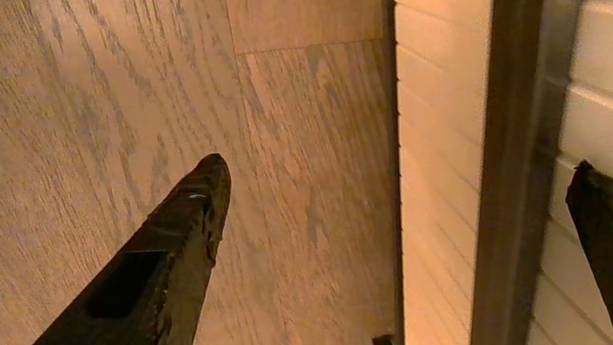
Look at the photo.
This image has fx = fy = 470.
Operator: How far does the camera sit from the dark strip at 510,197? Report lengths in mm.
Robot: Close to 146 millimetres.
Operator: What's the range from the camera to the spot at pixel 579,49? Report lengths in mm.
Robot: Estimated at 118 millimetres.
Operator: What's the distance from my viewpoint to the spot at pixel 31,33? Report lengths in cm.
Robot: Approximately 34.9 centimetres.
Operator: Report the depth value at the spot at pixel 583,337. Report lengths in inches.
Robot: Roughly 5.1 inches from the viewpoint.
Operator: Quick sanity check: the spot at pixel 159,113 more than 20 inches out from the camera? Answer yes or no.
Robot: no
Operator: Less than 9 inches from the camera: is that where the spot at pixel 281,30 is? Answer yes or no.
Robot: no
